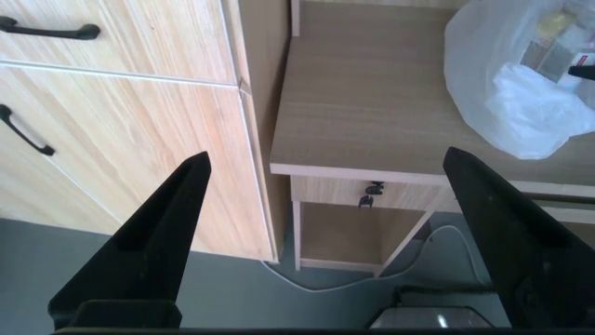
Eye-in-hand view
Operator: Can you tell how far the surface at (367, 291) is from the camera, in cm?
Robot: 106.8 centimeters
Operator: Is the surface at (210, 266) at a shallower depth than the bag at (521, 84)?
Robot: no
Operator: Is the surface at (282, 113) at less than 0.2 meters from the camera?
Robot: no
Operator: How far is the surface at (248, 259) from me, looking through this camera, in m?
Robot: 1.135 meters
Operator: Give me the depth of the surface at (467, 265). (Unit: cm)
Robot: 111.5 centimeters
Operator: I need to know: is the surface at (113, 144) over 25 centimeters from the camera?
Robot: yes
